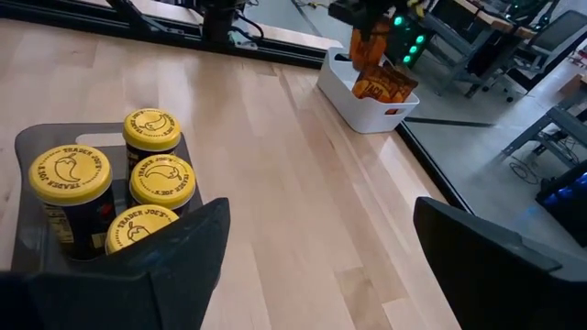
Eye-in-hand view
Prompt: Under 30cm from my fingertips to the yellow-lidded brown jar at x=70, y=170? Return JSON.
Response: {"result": true}

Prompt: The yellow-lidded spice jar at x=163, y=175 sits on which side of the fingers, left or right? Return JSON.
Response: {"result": "left"}

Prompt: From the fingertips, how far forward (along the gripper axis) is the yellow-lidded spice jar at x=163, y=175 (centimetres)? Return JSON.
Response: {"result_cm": 12.7}

